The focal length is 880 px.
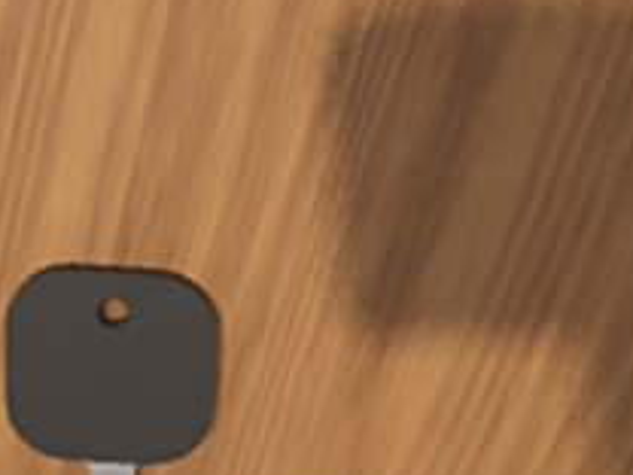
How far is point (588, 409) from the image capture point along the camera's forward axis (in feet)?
0.41

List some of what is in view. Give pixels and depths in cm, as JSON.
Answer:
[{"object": "key", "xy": [111, 394], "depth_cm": 11.4}]

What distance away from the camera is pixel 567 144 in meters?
0.11

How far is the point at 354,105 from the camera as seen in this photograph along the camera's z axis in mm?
110

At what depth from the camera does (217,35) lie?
0.347 feet
